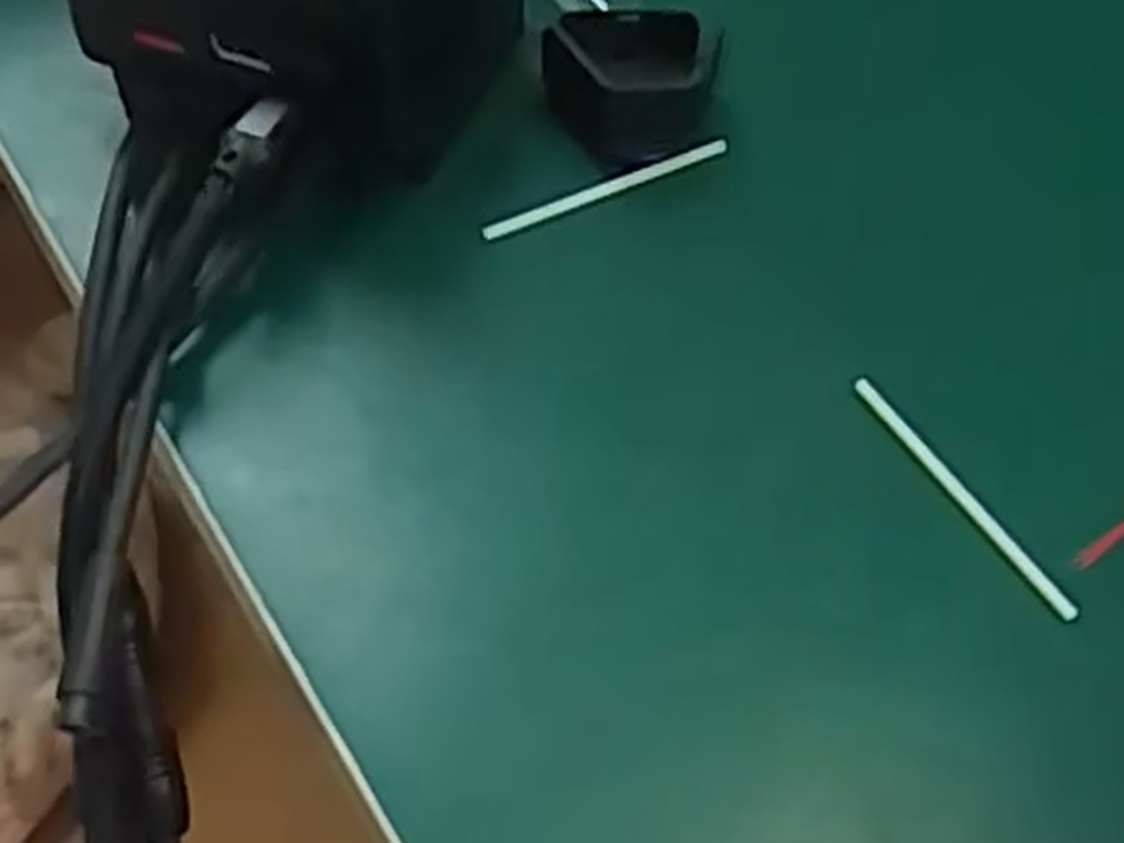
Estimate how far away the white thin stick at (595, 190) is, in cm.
27.5
